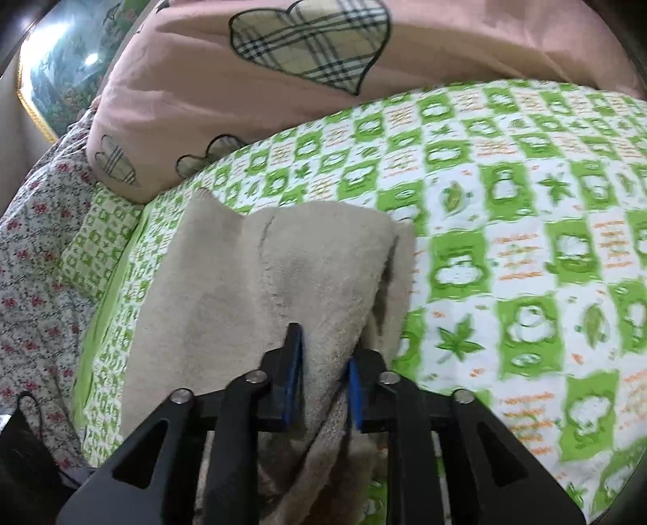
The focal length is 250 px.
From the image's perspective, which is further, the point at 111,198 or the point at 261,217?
the point at 111,198

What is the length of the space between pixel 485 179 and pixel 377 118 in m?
0.164

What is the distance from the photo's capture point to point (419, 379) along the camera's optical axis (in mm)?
117

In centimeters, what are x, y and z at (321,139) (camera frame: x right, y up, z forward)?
(0.1, 15.9, 28.2)

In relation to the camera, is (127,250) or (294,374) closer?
(294,374)

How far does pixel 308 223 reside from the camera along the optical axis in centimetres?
15.3

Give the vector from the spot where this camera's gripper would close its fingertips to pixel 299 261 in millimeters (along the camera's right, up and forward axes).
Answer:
(-12, 39, 4)

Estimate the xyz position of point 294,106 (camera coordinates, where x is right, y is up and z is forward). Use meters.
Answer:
(-0.038, 0.230, 0.303)

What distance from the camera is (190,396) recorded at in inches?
2.52

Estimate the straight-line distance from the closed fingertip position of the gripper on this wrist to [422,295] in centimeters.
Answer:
6.4

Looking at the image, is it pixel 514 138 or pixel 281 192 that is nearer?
pixel 514 138

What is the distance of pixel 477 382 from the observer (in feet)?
0.317

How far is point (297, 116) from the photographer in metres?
0.316

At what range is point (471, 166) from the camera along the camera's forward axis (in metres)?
0.148

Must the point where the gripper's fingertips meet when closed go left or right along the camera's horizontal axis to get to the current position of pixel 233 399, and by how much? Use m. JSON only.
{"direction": "left", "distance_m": 0.027}

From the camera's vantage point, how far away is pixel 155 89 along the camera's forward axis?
27.0 cm

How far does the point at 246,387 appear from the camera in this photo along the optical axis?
0.070m

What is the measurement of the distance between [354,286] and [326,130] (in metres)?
0.249

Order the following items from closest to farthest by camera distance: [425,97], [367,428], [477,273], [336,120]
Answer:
[367,428] → [477,273] → [425,97] → [336,120]

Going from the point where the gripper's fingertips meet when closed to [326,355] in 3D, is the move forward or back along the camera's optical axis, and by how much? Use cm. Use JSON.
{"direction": "back", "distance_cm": 3.3}

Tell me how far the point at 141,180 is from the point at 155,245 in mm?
254

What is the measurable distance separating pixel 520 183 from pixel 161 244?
516 millimetres

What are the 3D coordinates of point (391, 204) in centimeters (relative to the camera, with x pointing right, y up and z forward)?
(5.3, 4.6, 17.7)

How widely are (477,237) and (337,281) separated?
0.095m

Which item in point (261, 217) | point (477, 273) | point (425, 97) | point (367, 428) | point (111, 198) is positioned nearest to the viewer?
point (367, 428)

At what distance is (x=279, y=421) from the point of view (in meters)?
0.062

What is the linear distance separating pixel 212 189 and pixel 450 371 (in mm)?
403
